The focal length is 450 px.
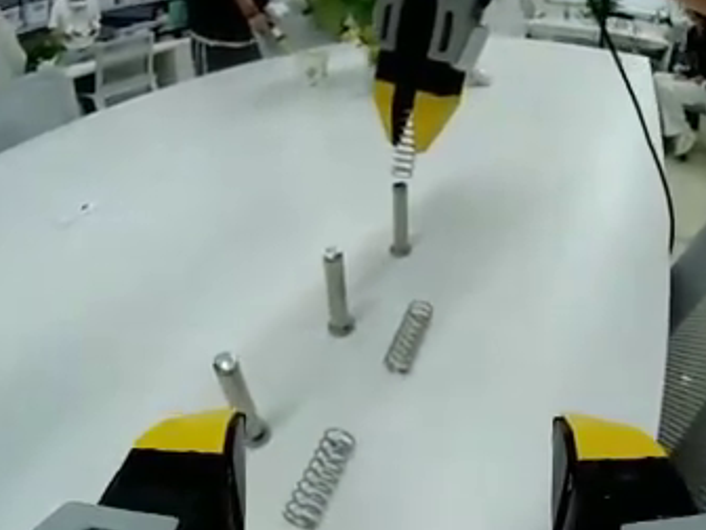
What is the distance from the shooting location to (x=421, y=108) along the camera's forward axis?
27.3cm

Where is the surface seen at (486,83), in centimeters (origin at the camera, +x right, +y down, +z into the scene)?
(27.4, -37.8, 84.1)

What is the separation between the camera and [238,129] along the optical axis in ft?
2.231

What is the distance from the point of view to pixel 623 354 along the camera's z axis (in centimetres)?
23.6

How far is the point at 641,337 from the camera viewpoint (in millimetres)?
243

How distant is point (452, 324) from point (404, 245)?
88 mm

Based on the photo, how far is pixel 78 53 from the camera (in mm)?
2586

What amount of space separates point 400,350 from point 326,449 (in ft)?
0.254

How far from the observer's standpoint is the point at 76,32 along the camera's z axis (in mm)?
2634

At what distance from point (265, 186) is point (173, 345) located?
245mm

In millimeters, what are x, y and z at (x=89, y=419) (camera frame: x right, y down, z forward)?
(-162, 97, 225)

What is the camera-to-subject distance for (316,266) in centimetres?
34.6

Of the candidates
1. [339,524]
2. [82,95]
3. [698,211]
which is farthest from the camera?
[82,95]

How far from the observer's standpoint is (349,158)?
0.527 meters

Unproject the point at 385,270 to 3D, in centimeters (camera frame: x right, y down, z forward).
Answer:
(2.4, 0.4, 33.4)

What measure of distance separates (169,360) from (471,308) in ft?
0.665

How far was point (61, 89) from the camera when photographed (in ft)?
3.262

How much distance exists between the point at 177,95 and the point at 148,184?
584 mm

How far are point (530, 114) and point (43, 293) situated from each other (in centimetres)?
71.8

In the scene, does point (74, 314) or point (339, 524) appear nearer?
point (339, 524)

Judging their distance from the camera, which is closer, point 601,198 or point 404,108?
point 404,108

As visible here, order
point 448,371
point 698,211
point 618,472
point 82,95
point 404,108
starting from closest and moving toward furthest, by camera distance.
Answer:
1. point 618,472
2. point 448,371
3. point 404,108
4. point 698,211
5. point 82,95

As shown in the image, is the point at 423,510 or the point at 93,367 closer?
the point at 423,510
